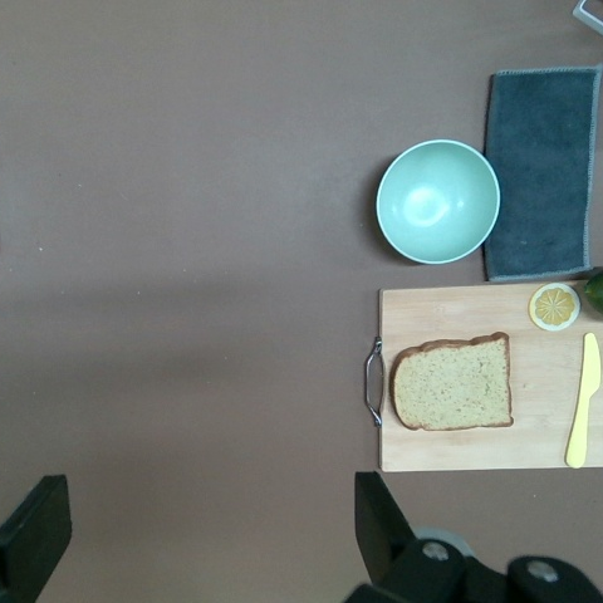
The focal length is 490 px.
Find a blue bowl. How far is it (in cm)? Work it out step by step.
Position in the image: (439, 189)
Opposite edges: (376, 201), (499, 201)
Span in the image = 499 - 376 = 123 px
Real span ≈ 13.2 cm
Depth = focal length · real span / span in the image = 490 · 13.2 / 123 = 52.6 cm
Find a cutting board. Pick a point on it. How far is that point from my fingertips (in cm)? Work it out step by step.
Where the fingertips would meet: pixel (213, 480), depth ≈ 16.4 cm
Cutting board: pixel (416, 317), depth ≈ 59.2 cm
Forward = object depth - fingertip depth = 59.2 - 16.4 = 42.8 cm
Right of the fingertips ≈ 21.9 cm
Down from the fingertips ≈ -4.3 cm
Straight-line distance = √(forward² + right² + down²) = √(42.8² + 21.9² + (-4.3)²) = 48.3 cm
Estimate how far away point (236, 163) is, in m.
0.585
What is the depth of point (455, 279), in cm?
59.4
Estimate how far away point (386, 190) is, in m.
0.552
